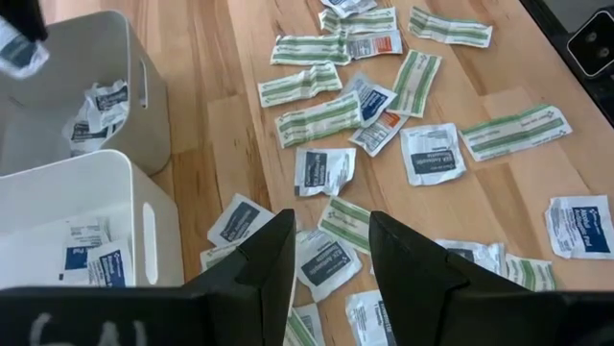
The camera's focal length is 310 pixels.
To pan the camera from the green-and-white strip at column 516, row 133 toward the green strip at column 336, row 230, which way should it turn, left or right? Format: JSON
=> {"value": "left"}
With y measured upward from the image's bottom edge, which of the green-and-white strip at column 516, row 133 or the green strip at column 336, row 230 comes first when sorting by y ascending? Format: JSON
=> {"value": "the green strip"}
For someone facing the lens head-on, which arm, right or left, could reach the green-and-white strip at column 516, row 133 without crossing their body? Format: JSON
=> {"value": "left"}
